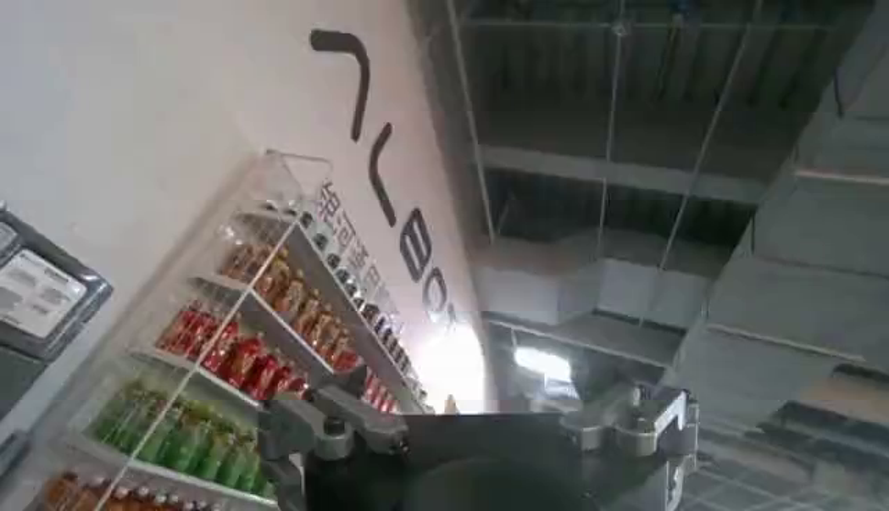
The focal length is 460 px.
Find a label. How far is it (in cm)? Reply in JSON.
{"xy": [42, 293], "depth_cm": 62.0}
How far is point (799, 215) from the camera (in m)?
2.633
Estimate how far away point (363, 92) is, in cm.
280.8
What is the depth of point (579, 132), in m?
4.059
